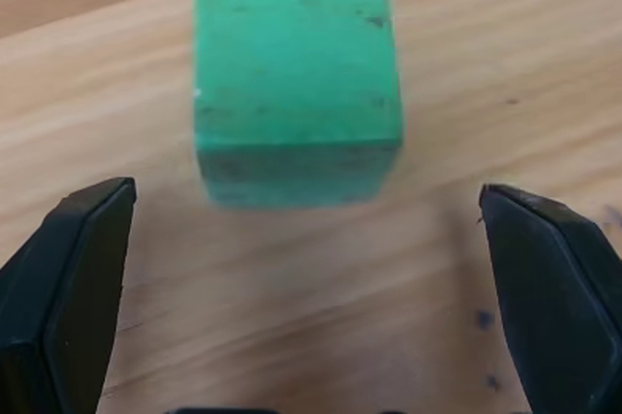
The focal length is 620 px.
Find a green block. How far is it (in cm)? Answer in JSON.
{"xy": [295, 98], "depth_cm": 11.5}
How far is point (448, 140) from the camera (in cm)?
16.1
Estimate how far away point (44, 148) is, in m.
0.163
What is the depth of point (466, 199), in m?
0.155
